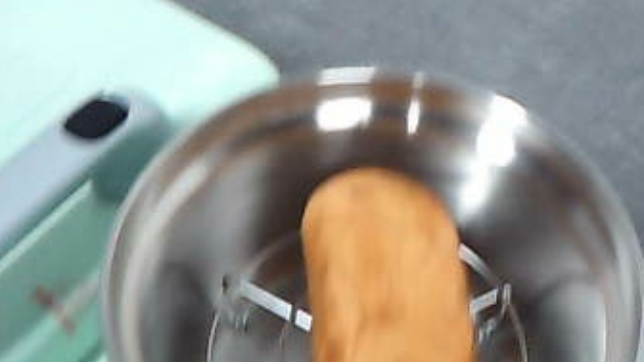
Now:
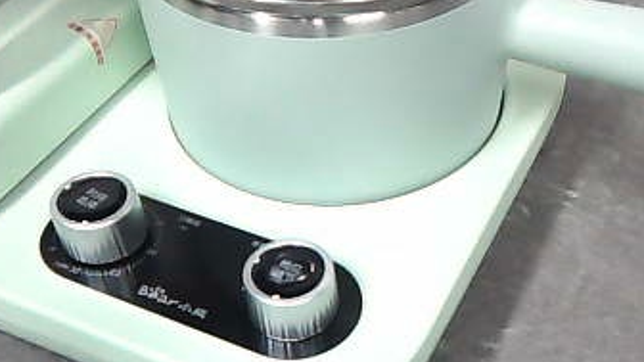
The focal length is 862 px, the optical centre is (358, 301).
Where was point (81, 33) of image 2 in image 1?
[49, 308]
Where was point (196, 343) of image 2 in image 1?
out of view
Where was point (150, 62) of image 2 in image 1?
hidden
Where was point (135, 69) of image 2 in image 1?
hidden
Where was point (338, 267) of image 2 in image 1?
out of view
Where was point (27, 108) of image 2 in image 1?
out of view
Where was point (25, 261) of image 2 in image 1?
out of view
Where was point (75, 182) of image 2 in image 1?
out of view
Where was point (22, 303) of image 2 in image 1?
out of view
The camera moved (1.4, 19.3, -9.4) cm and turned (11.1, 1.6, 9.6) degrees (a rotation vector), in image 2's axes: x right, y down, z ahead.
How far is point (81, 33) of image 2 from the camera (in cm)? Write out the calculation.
In image 1: (49, 308)
Lens distortion: small
With the camera's turn undone = (49, 308) rotated by (-11.1, -1.6, -9.6) degrees = (33, 534)
Disparity in y = 534 - 33 = 501 px
Pixels from centre = 534 - 301 = 233 px
Depth = (focal length * move down - pixels from centre * move ahead) / disparity = (862 * 19.3 - 233 * (-9.4)) / 501 = (16636.6 - (-2190.2)) / 501 = 18826.8 / 501 = 37.6 cm
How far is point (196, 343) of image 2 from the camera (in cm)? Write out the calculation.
In image 1: out of view, so can't triangulate
Depth: about 30.9 cm
